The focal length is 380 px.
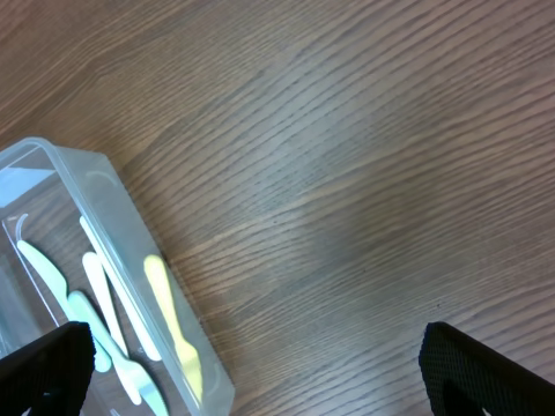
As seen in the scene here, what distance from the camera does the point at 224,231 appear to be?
376 mm

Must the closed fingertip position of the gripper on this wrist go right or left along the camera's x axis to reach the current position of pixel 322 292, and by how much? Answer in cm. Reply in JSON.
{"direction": "right", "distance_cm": 5.0}

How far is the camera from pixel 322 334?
0.37 meters

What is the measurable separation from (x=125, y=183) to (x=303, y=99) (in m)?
0.20

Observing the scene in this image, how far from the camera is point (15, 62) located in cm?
38.7

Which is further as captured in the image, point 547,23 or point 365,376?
point 365,376

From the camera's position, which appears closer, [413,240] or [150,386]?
[413,240]

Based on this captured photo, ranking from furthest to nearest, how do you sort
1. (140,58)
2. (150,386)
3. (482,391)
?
(150,386) → (140,58) → (482,391)

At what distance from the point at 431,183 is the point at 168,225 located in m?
0.26

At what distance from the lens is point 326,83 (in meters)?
0.35

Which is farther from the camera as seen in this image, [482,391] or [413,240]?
[413,240]

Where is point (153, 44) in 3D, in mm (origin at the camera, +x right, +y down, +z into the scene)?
(-124, -163, 364)

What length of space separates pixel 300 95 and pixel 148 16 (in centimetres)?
17.1

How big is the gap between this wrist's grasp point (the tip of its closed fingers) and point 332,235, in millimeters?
274

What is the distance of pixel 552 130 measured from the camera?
0.33 meters

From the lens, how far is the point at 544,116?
1.072 feet

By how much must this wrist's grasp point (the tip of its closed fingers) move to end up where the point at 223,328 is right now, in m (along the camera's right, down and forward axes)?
(-0.049, 0.091, 0.293)

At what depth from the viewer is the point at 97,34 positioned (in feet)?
1.22

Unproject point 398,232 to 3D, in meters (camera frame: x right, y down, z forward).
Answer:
(0.110, 0.023, 0.354)

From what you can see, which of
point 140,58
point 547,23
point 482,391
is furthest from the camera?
point 140,58

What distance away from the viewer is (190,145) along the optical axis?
14.60 inches

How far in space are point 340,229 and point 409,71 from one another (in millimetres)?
153

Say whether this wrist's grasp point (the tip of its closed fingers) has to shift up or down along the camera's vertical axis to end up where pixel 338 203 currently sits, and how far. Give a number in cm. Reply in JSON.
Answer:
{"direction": "up", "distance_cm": 3.8}

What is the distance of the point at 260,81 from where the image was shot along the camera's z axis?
354mm

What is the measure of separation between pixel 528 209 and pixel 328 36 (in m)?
0.23

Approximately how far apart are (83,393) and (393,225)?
1.010 feet

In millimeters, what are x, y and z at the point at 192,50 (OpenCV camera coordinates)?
(-83, -154, 359)
